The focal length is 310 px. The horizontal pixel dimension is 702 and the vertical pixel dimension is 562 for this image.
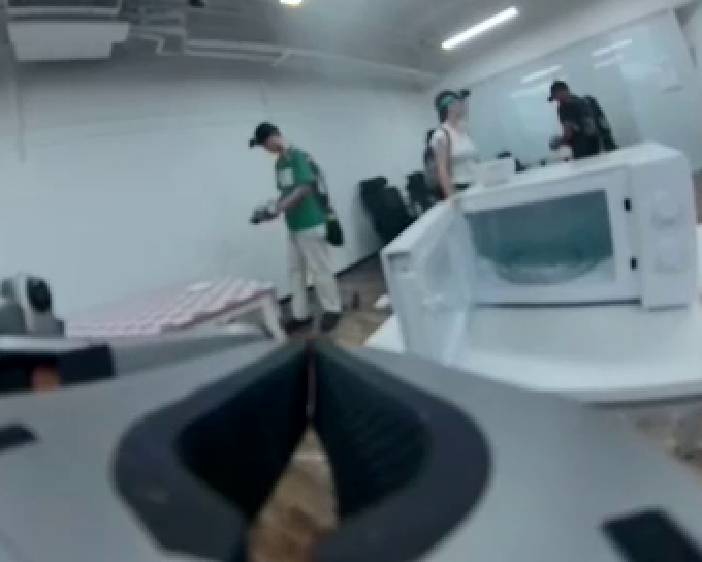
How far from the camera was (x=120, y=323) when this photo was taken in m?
1.24

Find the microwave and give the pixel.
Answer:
(601, 228)

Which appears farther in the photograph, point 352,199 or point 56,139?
point 352,199

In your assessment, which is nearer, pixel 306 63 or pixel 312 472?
pixel 312 472

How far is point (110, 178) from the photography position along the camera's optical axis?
221.8 cm

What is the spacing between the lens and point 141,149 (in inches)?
92.99

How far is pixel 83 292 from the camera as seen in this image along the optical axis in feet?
7.17

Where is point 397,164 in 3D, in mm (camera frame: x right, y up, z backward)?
(793, 1853, -4793)

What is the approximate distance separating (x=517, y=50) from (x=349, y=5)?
3.04 metres

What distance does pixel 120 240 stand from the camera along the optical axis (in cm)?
235.8

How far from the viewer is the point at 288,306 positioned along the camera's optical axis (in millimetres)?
3295

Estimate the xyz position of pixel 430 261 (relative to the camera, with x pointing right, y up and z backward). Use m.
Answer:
(0.124, 0.028, -0.488)

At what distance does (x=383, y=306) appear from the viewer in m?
2.87

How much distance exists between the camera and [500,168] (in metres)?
0.60

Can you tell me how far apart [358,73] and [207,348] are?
17.280ft

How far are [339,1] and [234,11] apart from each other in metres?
1.74

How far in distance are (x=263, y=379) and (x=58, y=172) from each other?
3.20 m

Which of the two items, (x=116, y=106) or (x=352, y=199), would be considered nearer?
(x=116, y=106)
